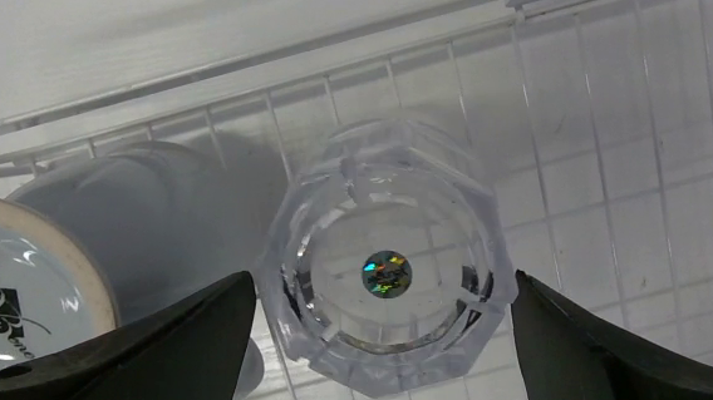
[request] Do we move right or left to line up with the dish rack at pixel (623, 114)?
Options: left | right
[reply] right
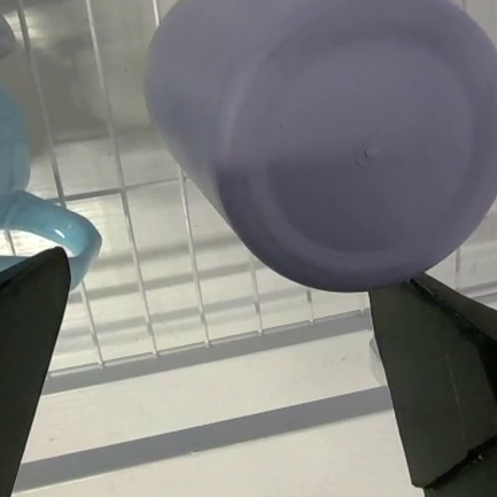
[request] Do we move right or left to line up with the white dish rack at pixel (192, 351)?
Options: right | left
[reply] left
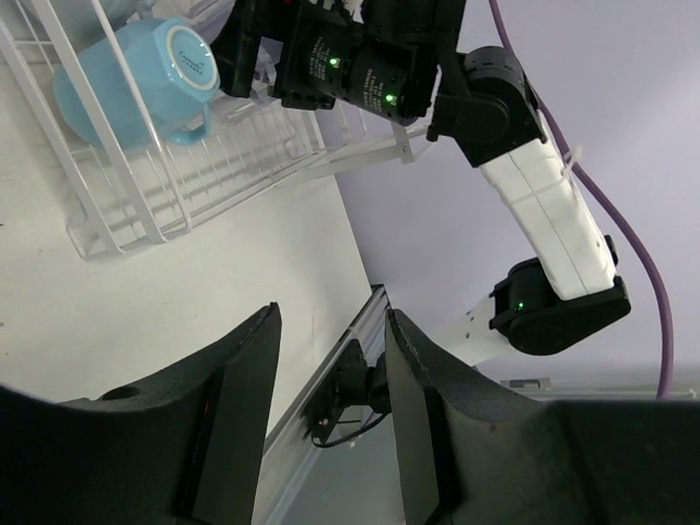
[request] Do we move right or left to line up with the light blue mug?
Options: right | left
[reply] left
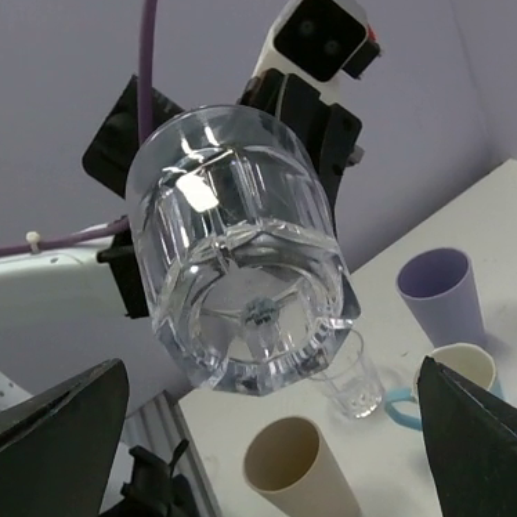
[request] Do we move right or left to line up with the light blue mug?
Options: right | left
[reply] right
